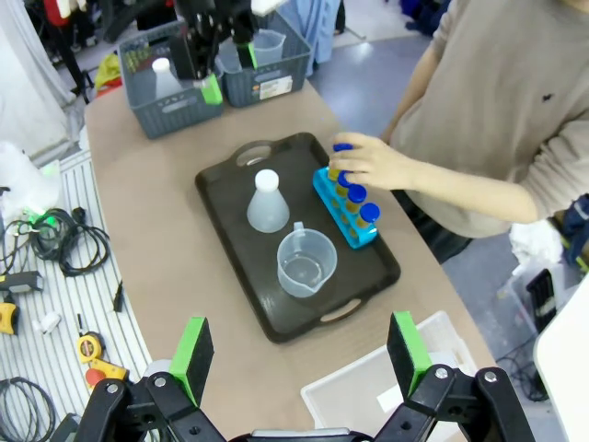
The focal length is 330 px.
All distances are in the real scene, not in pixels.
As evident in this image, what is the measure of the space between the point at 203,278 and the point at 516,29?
0.701 meters

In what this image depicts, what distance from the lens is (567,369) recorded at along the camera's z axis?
568 mm

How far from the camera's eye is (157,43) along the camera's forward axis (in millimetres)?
787

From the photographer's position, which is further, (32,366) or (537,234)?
(537,234)

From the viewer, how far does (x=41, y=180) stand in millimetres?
731

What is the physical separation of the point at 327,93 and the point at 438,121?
156.9cm

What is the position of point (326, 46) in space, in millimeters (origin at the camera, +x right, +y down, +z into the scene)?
(193, -1122, 1862)

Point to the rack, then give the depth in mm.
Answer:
(342,211), 628 mm

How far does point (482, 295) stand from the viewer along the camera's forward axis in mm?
1548

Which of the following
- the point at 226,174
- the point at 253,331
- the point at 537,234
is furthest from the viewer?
the point at 537,234

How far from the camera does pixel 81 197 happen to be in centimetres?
81.5

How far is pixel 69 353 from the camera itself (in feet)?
2.121

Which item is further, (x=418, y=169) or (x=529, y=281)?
(x=529, y=281)

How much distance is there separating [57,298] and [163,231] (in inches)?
15.24

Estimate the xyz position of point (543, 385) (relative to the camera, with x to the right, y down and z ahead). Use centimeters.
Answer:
(139.3, 88.5, 134.7)

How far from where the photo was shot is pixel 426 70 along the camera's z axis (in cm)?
66.1

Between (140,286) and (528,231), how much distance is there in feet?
6.417

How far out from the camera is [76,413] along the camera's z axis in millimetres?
588
